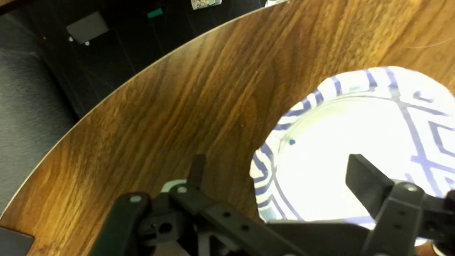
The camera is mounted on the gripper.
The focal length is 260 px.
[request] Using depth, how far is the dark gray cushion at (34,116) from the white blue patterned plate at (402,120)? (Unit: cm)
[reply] 91.0cm
